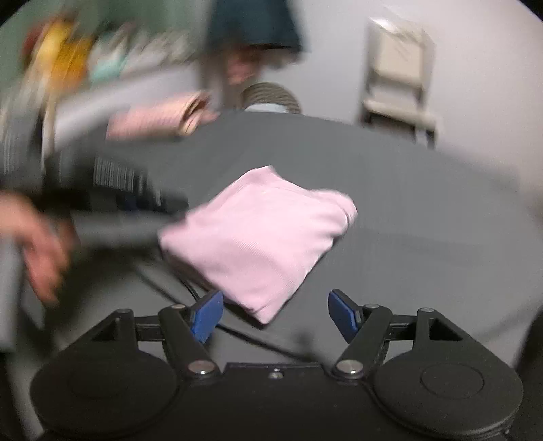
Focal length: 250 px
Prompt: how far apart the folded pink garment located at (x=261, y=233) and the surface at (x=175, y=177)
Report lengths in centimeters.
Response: 22.2

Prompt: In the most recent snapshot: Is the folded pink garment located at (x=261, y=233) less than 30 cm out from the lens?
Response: yes

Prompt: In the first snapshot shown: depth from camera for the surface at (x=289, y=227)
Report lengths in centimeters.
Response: 20.9

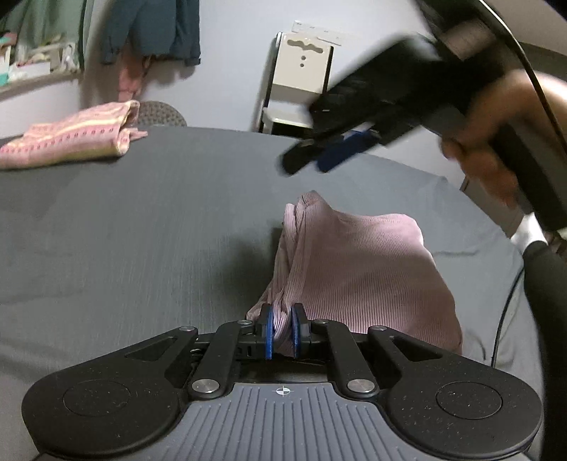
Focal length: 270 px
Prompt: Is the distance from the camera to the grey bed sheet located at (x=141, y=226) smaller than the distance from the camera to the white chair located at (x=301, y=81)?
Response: yes

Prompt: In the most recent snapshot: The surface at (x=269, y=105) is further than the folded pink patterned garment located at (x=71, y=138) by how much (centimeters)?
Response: 113.7

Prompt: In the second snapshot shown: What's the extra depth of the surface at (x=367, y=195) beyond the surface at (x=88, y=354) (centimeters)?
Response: 28.2

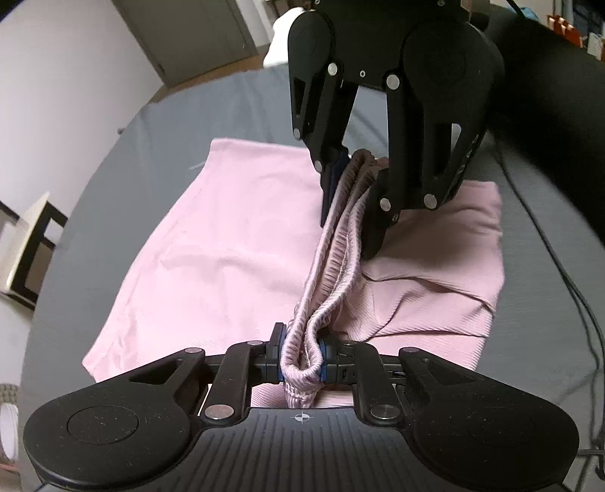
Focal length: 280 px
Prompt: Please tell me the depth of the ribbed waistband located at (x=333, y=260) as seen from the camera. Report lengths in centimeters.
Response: 15.6

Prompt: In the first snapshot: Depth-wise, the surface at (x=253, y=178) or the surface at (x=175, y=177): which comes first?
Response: surface at (x=253, y=178)

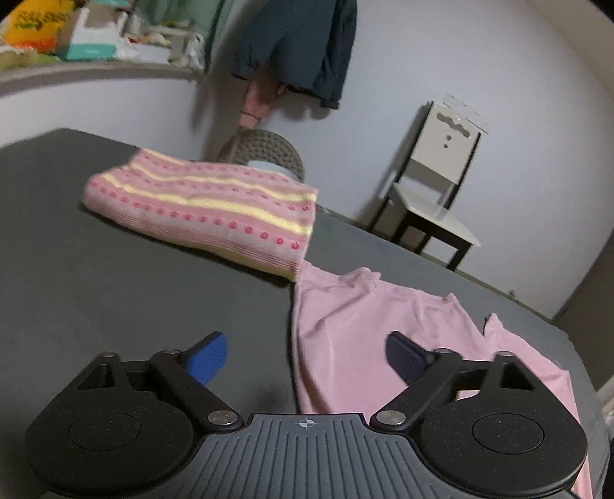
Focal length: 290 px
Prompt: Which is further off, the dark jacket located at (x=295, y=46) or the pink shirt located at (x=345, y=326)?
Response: dark jacket

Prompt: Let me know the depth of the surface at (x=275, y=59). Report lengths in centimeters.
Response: 85.4

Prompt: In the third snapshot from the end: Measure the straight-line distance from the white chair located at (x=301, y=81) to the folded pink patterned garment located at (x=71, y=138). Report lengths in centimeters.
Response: 138.3

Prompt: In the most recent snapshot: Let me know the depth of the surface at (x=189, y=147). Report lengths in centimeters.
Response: 119.0

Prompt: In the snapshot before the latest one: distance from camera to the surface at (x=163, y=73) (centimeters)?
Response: 175.1

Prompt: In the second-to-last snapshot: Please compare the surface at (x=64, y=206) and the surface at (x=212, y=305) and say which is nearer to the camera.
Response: surface at (x=212, y=305)

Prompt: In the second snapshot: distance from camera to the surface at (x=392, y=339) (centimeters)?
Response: 8.5

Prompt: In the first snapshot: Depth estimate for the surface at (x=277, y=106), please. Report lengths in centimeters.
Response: 139.6

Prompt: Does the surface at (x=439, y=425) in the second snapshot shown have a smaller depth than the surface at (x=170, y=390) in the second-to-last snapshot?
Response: yes

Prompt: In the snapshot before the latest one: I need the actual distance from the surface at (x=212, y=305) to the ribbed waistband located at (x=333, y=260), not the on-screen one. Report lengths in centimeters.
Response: 12.8

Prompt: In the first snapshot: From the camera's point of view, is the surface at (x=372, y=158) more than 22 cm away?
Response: yes

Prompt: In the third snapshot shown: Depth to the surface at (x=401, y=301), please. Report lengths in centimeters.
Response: 17.6

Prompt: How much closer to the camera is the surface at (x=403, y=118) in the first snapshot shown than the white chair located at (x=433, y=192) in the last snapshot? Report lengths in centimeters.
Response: 44.2

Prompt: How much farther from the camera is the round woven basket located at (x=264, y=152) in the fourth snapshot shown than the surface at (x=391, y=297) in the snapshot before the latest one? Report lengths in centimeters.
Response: 123.1

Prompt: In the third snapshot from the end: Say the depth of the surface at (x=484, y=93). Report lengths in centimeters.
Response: 8.7

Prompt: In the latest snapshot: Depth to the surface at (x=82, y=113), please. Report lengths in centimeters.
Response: 45.3

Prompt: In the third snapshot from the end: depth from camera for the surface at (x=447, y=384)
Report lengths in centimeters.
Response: 5.4

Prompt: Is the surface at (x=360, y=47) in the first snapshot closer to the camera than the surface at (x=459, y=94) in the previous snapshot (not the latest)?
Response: no

